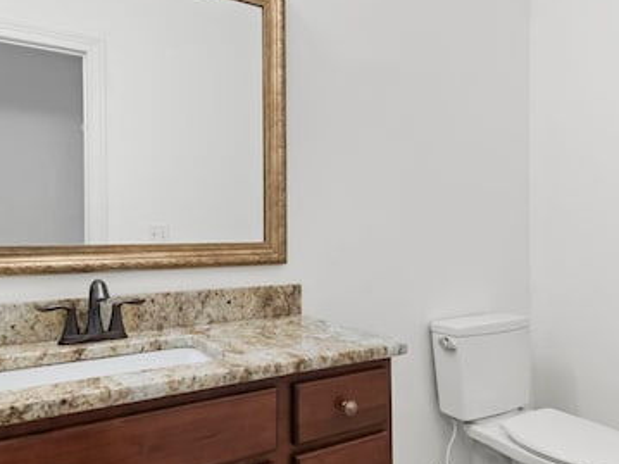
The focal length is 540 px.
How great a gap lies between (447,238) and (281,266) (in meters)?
0.75

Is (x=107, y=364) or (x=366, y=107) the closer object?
(x=107, y=364)

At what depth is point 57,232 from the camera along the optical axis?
4.57 feet

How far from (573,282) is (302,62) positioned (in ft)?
4.79

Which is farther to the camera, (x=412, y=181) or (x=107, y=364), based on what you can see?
(x=412, y=181)

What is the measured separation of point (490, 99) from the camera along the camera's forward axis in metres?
2.25

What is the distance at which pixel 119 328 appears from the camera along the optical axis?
4.50 feet

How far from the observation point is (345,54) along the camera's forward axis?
1855 millimetres

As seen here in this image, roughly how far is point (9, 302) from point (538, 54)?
7.39ft

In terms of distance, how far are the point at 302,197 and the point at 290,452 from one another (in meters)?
0.85

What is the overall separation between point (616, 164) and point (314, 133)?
123 centimetres

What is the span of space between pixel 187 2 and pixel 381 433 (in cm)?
129

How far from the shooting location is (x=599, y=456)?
5.17 ft

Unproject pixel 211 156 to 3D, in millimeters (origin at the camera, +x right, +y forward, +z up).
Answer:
(-289, 1616, 225)

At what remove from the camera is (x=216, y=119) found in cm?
163

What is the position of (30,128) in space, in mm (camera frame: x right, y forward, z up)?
(-699, 1386, 260)

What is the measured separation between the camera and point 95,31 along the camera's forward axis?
146cm

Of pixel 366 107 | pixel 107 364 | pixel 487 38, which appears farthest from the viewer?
pixel 487 38

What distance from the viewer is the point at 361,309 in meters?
1.88

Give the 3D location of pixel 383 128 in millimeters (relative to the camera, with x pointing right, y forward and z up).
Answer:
(269, 1931, 372)

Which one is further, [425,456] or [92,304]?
[425,456]

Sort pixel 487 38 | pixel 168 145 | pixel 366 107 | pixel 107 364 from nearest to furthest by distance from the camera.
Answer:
1. pixel 107 364
2. pixel 168 145
3. pixel 366 107
4. pixel 487 38

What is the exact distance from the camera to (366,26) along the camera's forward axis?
1.90 meters
